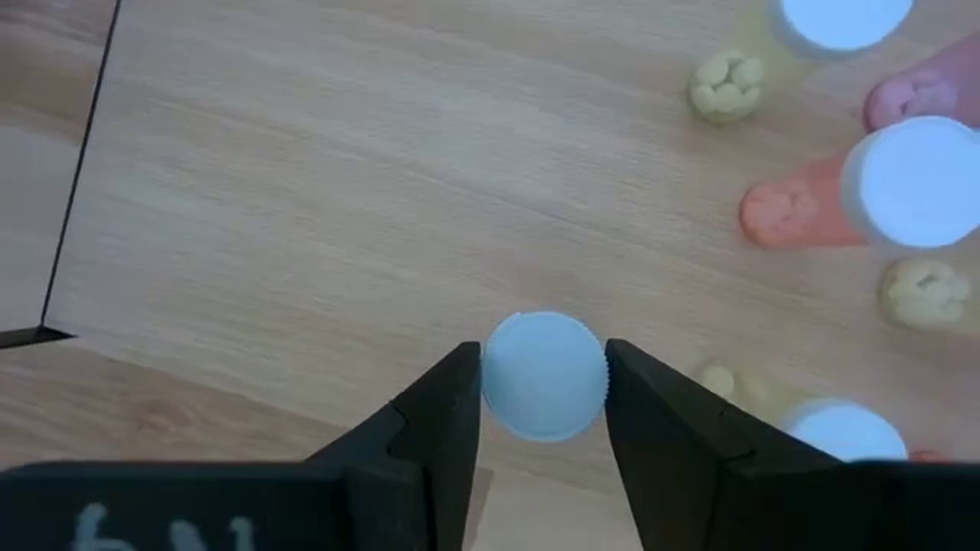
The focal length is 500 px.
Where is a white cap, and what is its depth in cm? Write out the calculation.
Position in the image: (545, 368)
Edges: (545, 312), (545, 441)
Size in the image = 441 - 312 = 129 px
True size ~ 2.5 cm
Depth = focal length * true size / size in the image = 500 * 2.5 / 129 = 9.7 cm
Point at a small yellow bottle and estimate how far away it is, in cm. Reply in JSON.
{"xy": [798, 35], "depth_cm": 9.9}
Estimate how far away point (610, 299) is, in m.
0.165
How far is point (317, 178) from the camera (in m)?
0.171
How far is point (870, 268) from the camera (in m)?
0.160
